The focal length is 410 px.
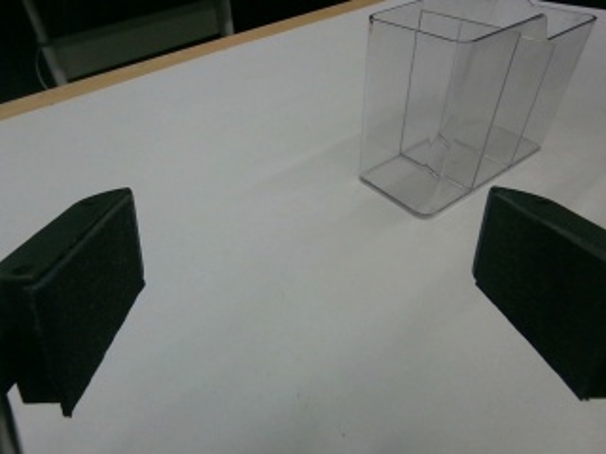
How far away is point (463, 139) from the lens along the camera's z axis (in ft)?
0.734

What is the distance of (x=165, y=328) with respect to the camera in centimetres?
19.6

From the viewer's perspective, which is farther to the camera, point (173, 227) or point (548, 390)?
point (173, 227)

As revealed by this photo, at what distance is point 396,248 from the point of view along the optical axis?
233 millimetres

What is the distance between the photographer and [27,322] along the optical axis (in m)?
0.062

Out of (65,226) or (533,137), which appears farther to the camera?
(533,137)

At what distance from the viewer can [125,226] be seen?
8.8 cm

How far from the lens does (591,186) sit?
0.268 metres

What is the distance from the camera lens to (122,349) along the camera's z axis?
0.617 ft

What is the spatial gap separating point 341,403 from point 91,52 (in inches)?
71.72

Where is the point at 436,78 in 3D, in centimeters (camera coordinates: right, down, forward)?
(6.4, -7.1, 20.0)

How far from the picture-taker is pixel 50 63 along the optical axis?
148.3 centimetres

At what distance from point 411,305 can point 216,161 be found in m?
0.180

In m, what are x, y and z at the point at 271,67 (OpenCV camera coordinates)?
(-0.034, -0.174, 0.446)

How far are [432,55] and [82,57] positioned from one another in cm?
176.3

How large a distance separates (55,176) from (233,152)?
0.136 m

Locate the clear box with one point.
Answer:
(464, 93)

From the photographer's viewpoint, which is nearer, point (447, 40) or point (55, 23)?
point (447, 40)
